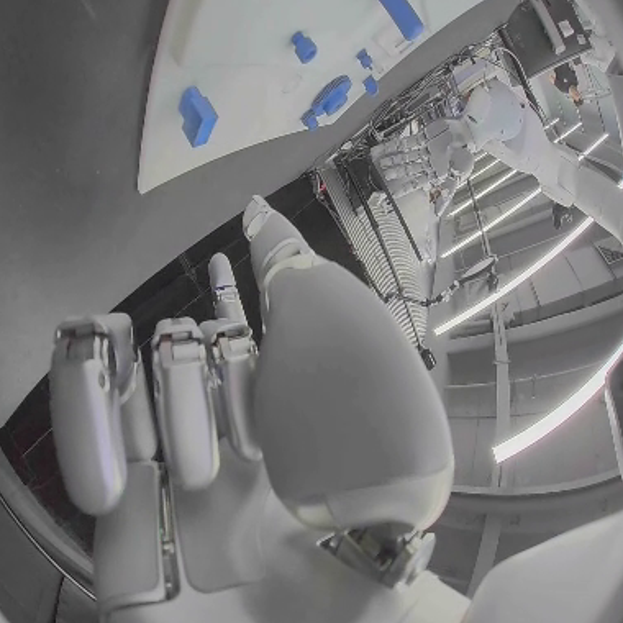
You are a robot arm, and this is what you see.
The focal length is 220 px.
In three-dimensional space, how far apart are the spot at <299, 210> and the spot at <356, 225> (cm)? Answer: around 45 cm
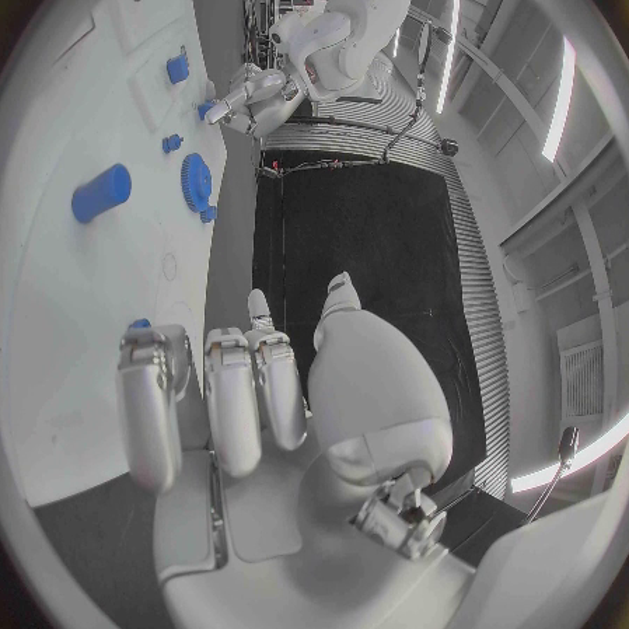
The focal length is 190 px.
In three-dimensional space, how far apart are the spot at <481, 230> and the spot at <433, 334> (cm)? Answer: around 109 cm
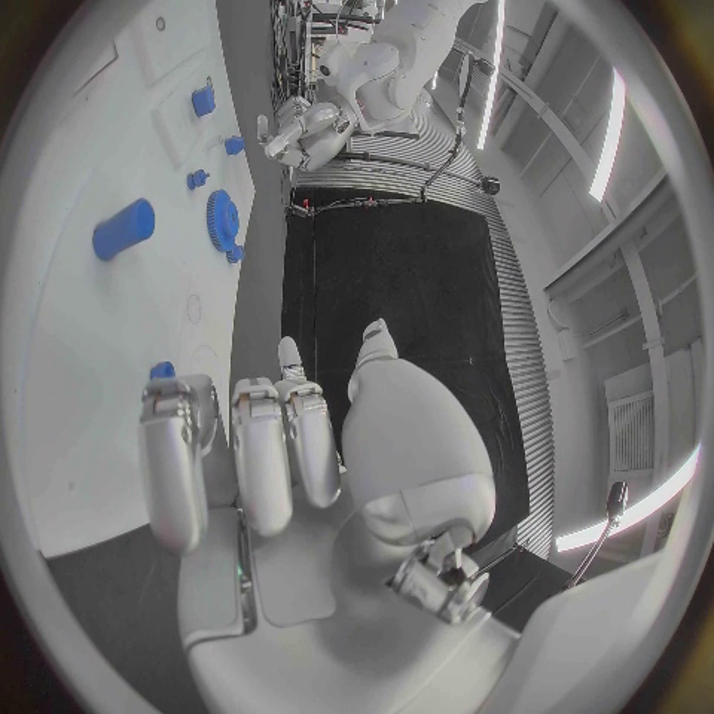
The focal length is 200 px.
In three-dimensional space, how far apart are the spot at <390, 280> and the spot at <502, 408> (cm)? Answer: around 96 cm
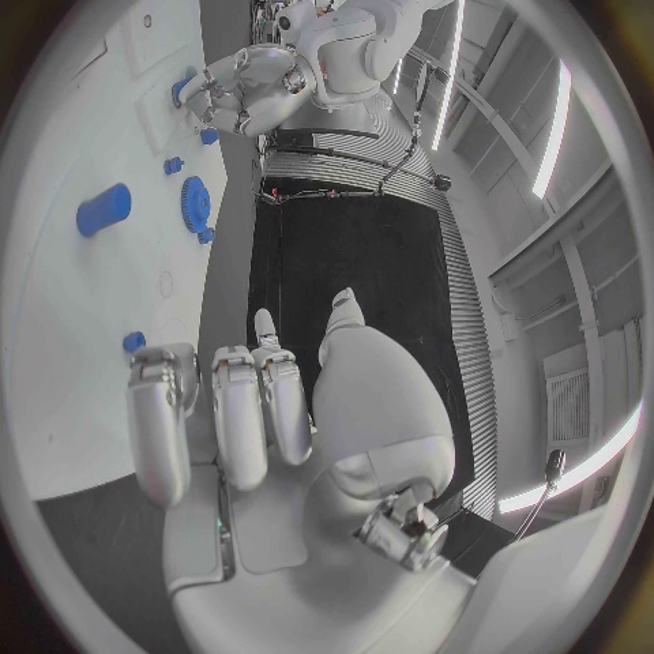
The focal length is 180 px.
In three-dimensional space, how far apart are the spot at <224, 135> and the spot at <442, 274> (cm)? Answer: around 145 cm
